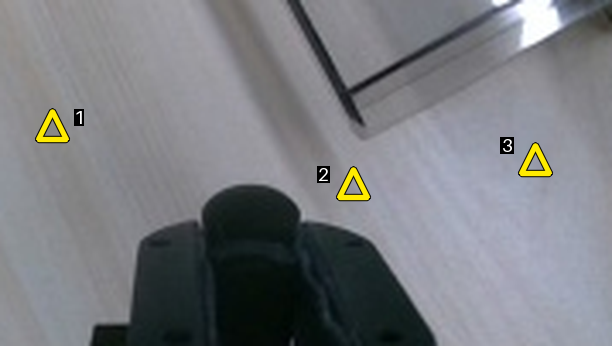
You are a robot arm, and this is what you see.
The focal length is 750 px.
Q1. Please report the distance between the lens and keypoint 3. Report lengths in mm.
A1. 196

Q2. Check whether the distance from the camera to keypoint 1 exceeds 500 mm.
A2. no

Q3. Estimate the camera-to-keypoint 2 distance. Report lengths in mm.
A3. 196

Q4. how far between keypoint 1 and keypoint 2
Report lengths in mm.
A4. 83

